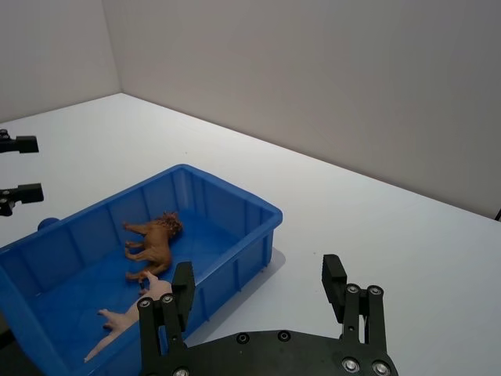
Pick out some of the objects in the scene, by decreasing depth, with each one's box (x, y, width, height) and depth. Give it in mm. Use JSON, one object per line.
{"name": "brown lion figurine", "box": [123, 212, 59, 70], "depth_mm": 371}
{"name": "blue round object", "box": [38, 217, 21, 13], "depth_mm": 371}
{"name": "blue plastic bin", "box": [0, 165, 282, 211], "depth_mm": 338}
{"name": "pink animal figurine", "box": [84, 271, 88, 92], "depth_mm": 279}

